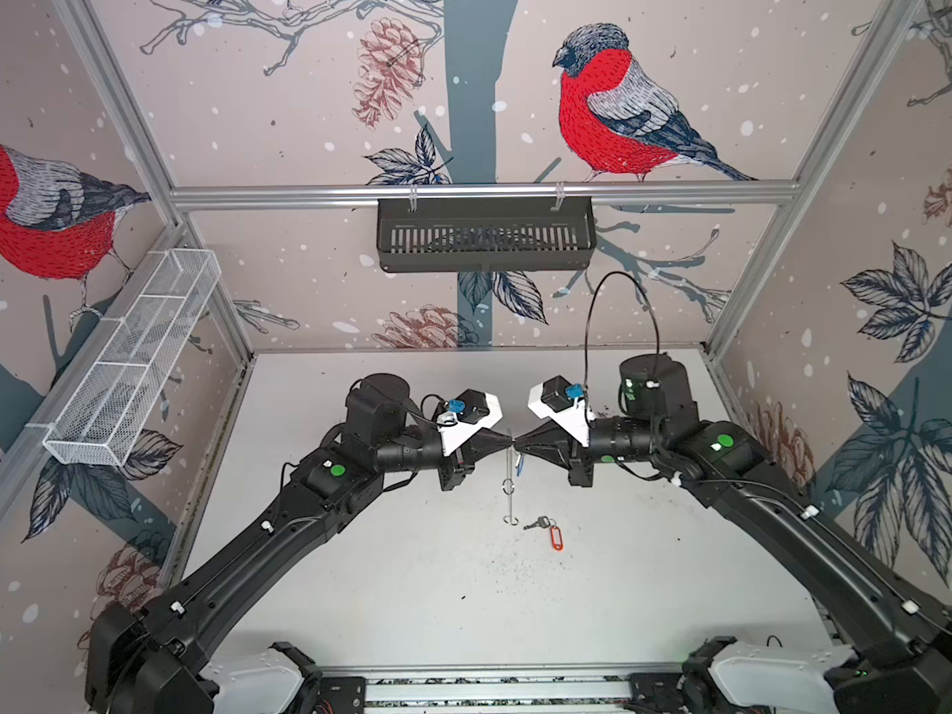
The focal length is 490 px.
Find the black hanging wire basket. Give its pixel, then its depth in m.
(442, 238), 1.099 m
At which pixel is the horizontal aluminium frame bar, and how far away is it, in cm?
(656, 194), 97.2 cm
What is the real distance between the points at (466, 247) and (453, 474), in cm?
65.0
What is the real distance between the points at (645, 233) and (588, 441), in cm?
64.4
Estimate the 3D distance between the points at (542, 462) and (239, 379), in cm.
91.4
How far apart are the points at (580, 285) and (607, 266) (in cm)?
7.6
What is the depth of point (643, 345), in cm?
128.7
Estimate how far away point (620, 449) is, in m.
0.590
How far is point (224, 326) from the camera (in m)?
1.211
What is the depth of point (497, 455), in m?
0.675
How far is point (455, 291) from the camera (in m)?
1.179
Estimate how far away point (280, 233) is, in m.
1.061
